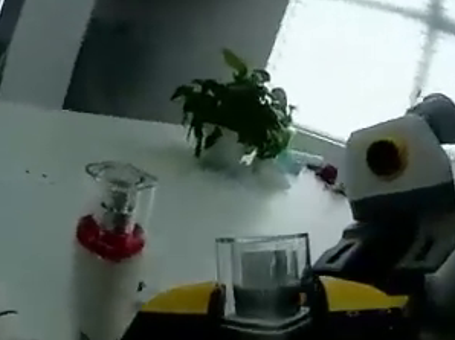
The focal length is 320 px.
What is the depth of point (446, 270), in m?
0.120
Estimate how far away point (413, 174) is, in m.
0.179
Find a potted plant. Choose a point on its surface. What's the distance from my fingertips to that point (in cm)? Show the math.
Where the fingertips would meet: at (264, 258), depth ≈ 12.4 cm
Potted plant: at (235, 118), depth ≈ 94.5 cm
Forward = object depth − fingertip depth = 94.5 − 12.4 = 82.1 cm
Right of the fingertips ≈ -10.1 cm
Down from the fingertips ≈ -9.8 cm
Distance = √(forward² + right² + down²) = √(82.1² + (-10.1)² + (-9.8)²) = 83.3 cm
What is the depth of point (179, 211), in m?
0.560
